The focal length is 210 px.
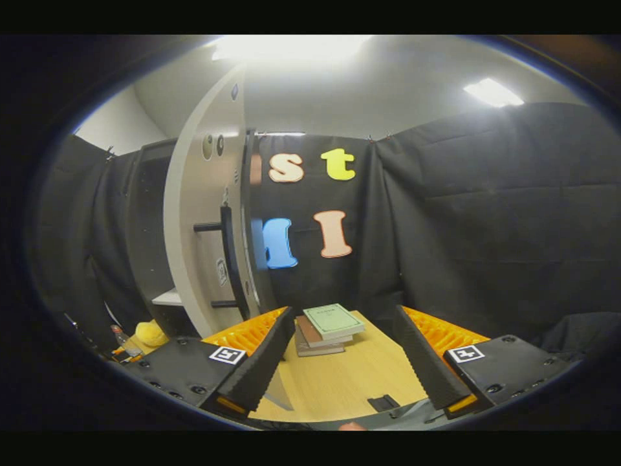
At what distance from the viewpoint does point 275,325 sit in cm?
12.4

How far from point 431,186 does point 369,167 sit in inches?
17.12

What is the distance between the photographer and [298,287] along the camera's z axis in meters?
1.028

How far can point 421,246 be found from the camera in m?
0.900

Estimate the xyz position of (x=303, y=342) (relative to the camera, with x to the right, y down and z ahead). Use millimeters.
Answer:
(-43, 456, 672)

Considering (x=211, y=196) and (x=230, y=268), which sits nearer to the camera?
(x=230, y=268)

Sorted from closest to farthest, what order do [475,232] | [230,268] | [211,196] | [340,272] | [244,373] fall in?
[244,373] < [230,268] < [211,196] < [475,232] < [340,272]

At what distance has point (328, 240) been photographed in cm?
106.7

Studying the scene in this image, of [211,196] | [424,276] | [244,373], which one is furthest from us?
[424,276]

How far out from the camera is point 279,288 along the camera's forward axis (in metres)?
1.006

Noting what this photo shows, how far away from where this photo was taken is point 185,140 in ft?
0.444

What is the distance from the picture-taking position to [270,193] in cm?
100.7

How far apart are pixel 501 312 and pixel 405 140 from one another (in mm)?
1115

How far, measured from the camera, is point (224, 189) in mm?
291

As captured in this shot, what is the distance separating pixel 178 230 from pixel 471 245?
0.946 m

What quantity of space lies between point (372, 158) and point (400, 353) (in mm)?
1162

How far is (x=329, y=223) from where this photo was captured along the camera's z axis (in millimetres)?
1073

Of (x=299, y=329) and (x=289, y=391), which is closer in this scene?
(x=289, y=391)

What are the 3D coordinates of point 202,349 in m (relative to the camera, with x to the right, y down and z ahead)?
(-0.058, 0.064, 0.078)

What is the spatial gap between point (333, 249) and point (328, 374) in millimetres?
701

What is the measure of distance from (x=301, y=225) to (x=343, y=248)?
26.2 cm

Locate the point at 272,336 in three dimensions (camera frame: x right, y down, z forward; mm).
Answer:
(-25, 69, 109)

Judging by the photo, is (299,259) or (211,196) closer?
(211,196)
